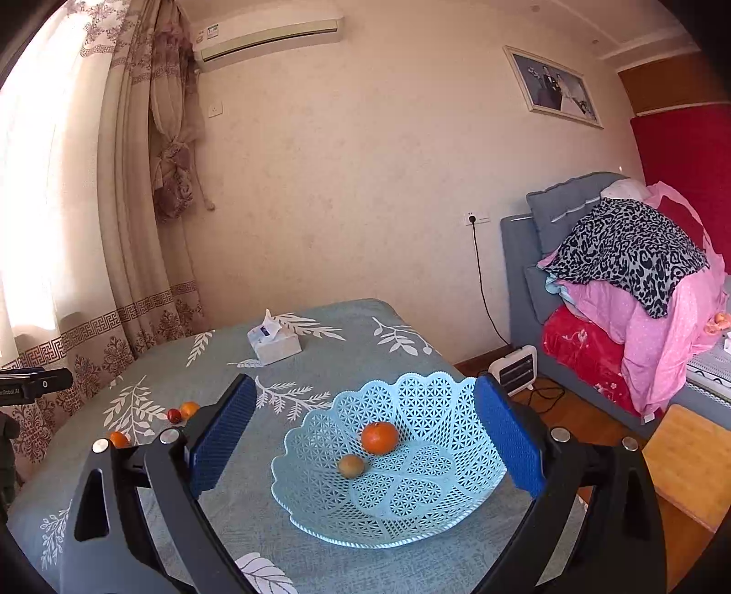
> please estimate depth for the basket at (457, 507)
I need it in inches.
6.5
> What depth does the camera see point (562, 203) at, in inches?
51.2
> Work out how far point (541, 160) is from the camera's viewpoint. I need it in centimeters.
150.9
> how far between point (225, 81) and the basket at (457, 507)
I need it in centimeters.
185.7
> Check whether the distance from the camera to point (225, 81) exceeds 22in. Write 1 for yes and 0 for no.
1
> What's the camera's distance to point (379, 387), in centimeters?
32.5
